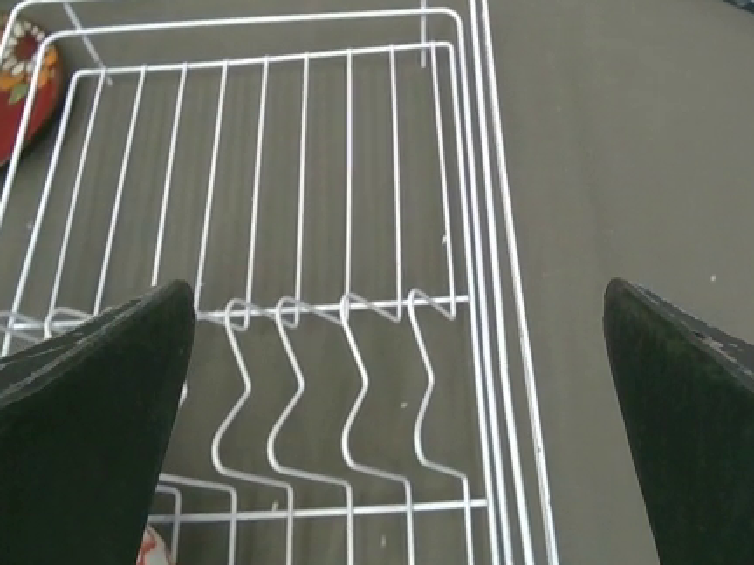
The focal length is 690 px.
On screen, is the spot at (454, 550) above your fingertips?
no

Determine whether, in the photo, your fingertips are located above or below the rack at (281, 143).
below

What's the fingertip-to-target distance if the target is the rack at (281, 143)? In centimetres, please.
roughly 34.5 centimetres

